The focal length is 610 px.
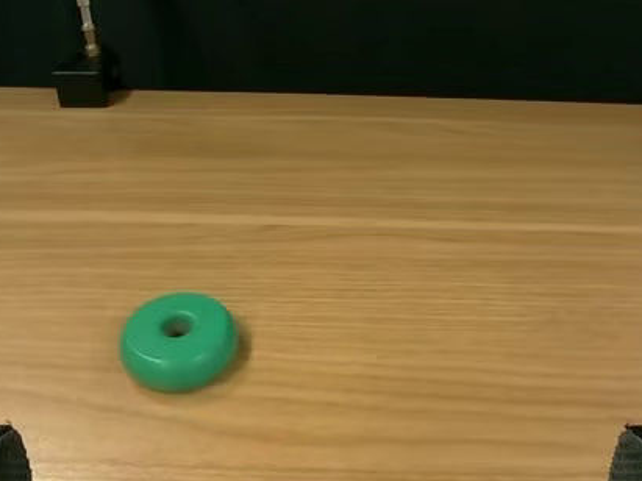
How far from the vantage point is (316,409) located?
11.29 inches

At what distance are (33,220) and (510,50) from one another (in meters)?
0.523

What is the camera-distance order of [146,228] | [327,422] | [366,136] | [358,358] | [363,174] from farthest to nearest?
[366,136]
[363,174]
[146,228]
[358,358]
[327,422]

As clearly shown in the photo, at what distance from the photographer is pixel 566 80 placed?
68.4cm

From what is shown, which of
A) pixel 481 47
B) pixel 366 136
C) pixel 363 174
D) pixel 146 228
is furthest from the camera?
pixel 481 47

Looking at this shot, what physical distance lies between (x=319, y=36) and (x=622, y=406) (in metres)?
0.524

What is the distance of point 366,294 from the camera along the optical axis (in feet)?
1.171

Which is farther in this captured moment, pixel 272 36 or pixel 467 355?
pixel 272 36

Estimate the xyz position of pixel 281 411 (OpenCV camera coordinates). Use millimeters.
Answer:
(-18, 81, 286)

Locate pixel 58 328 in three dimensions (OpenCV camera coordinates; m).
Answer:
(-0.143, 0.048, 0.328)

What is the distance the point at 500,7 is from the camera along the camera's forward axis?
2.138ft

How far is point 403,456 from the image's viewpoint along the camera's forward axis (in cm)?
26.7

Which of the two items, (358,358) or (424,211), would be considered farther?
(424,211)

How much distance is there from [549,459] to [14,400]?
24.9 centimetres

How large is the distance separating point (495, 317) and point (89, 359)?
0.220 m

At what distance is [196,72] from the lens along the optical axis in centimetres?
72.3

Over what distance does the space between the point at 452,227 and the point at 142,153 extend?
0.257 metres

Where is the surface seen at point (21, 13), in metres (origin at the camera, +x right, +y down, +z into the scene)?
(-0.347, -0.263, 0.692)

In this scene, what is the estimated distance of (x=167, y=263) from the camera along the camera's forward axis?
0.377 m

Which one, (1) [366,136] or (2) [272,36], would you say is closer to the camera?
(1) [366,136]

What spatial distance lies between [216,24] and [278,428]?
54.1 centimetres

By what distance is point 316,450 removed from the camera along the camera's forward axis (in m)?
0.269

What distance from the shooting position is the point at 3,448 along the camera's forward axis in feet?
0.290
